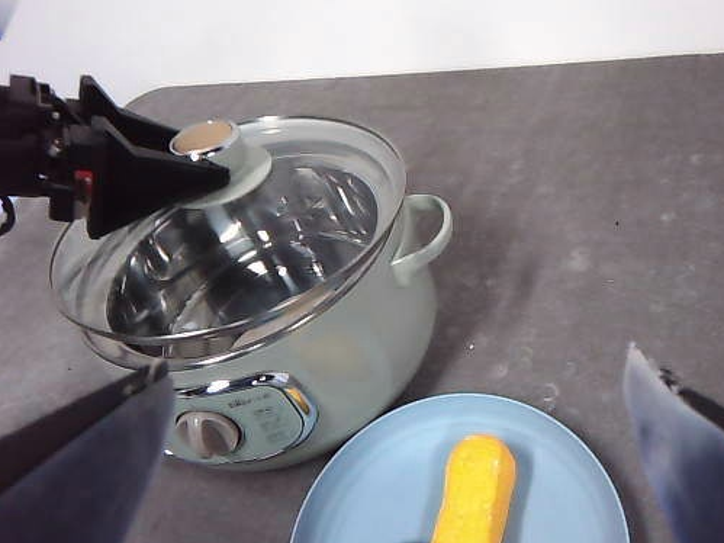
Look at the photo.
[request] Which sits further from the lens, the light-blue plate at (568, 517) or the spot at pixel (148, 398)?
[reply] As for the spot at pixel (148, 398) and the light-blue plate at (568, 517), the farther away is the light-blue plate at (568, 517).
[request] Which sits further from the lens, the pale green steamer at (351, 343) or the spot at pixel (537, 304)?
[reply] As for the spot at pixel (537, 304) and the pale green steamer at (351, 343), the farther away is the spot at pixel (537, 304).
[request] Which sits further from the lens, the spot at pixel (100, 111) or the spot at pixel (86, 536)?
[reply] As for the spot at pixel (86, 536) and the spot at pixel (100, 111), the farther away is the spot at pixel (100, 111).
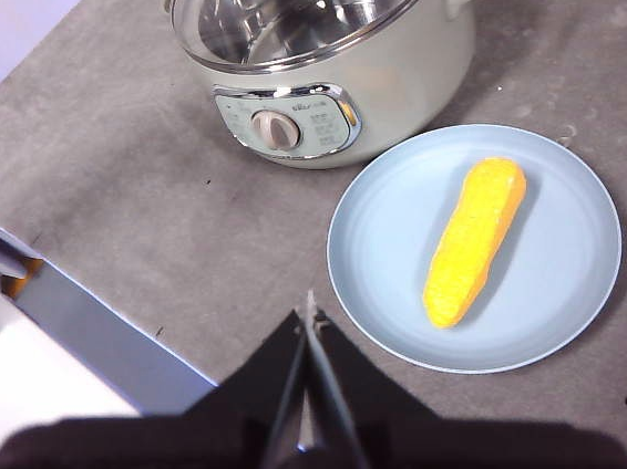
[request] Which sits further from the lens, the spot at pixel (473, 59) or the plate at (377, 248)?
[reply] As for the plate at (377, 248) and the spot at pixel (473, 59), the farther away is the spot at pixel (473, 59).
[request] Which sits further from the lens, the corn at (474, 242) or the spot at pixel (205, 222)?
[reply] As for the spot at pixel (205, 222) and the corn at (474, 242), the farther away is the spot at pixel (205, 222).
[request] Which sits further from the lens, the spot at pixel (13, 143) or the steamer at (410, 65)?
[reply] As for the steamer at (410, 65) and the spot at pixel (13, 143), the farther away is the spot at pixel (13, 143).
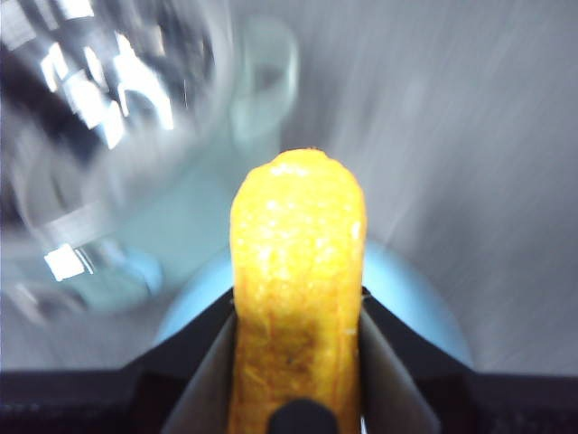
[request] Which sits further from the lens, the plate at (406, 281) or the corn at (298, 271)?
[reply] As for the corn at (298, 271) and the plate at (406, 281), the farther away is the plate.
[request] Which sits further from the lens, the spot at pixel (540, 297) or the spot at pixel (237, 65)?
[reply] As for the spot at pixel (237, 65) and the spot at pixel (540, 297), the farther away is the spot at pixel (540, 297).
[request] Which sits further from the lens, the spot at pixel (552, 213) or the spot at pixel (243, 194)?
[reply] As for the spot at pixel (243, 194) and the spot at pixel (552, 213), the farther away is the spot at pixel (552, 213).
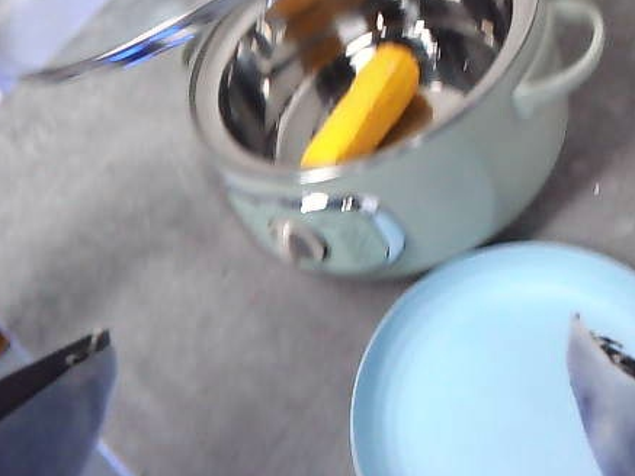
[request] Which sits further from the lens, the yellow corn at (365, 103) or the steamer at (454, 200)?
[reply] As for the steamer at (454, 200) and the yellow corn at (365, 103), the farther away is the yellow corn.
[request] Which sits further from the lens, the plate at (509, 399) or the spot at pixel (371, 304)?
[reply] As for the spot at pixel (371, 304) and the plate at (509, 399), the farther away is the spot at pixel (371, 304).
[request] Which sits further from the lens, the spot at pixel (345, 115) or the spot at pixel (532, 148)?
[reply] As for the spot at pixel (532, 148) and the spot at pixel (345, 115), the farther away is the spot at pixel (345, 115).
